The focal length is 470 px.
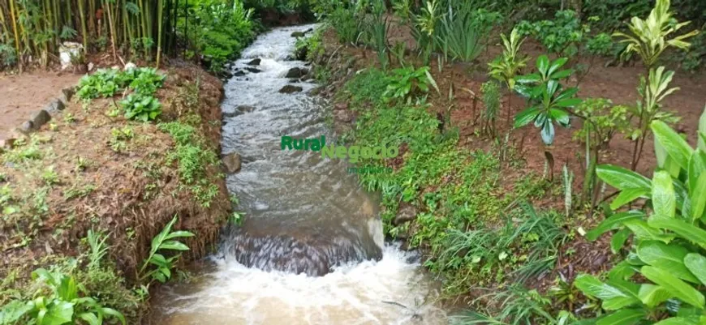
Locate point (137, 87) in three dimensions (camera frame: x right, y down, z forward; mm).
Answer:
(-1839, -644, 4004)

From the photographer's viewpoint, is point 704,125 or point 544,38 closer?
point 704,125

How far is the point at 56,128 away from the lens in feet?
11.1

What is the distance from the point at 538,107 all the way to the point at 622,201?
1.02m

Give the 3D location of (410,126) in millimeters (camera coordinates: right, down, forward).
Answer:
(492, -307, 4039)

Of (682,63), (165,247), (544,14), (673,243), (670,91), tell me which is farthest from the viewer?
(544,14)

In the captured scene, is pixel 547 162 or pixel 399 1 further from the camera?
pixel 399 1

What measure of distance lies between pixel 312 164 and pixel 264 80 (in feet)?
9.24

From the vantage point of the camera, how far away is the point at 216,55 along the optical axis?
7.14 m

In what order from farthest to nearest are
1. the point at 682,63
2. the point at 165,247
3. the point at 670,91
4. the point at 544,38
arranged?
1. the point at 682,63
2. the point at 544,38
3. the point at 165,247
4. the point at 670,91

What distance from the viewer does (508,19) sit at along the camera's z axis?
5621 mm

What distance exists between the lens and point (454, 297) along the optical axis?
2.90 metres

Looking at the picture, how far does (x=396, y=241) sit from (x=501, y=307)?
3.44 feet

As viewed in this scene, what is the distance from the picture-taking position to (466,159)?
350 cm

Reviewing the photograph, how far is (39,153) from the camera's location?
9.80 ft

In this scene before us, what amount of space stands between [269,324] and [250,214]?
1163 millimetres

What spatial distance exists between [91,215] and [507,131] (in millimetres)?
2865

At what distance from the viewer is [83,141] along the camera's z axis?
10.8ft

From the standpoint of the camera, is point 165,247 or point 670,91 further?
point 165,247

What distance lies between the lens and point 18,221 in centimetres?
248

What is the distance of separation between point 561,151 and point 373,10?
287 centimetres

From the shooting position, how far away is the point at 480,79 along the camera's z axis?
15.1ft

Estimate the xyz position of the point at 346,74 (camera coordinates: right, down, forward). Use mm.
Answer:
(-85, -1096, 5812)
